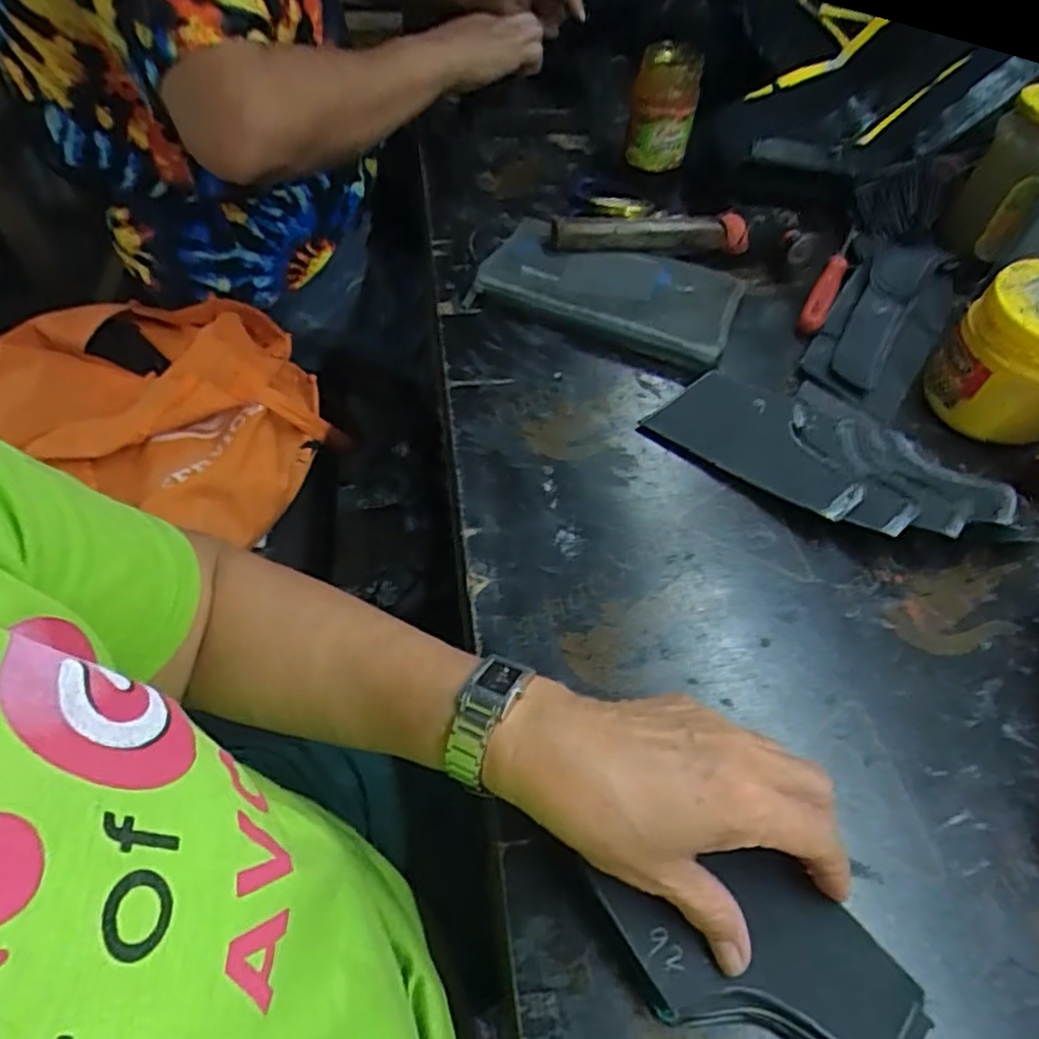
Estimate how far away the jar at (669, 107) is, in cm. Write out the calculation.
Edges: (677, 43), (648, 173)
True size ~ 12.0 cm
Size in pixels = sqrt((677 - 648)**2 + (173 - 43)**2) = 133 px
Focal length ~ 690 px
Distance from the camera = focal length * true size / size in pixels = 690 * 12.0 / 133 = 62.3 cm
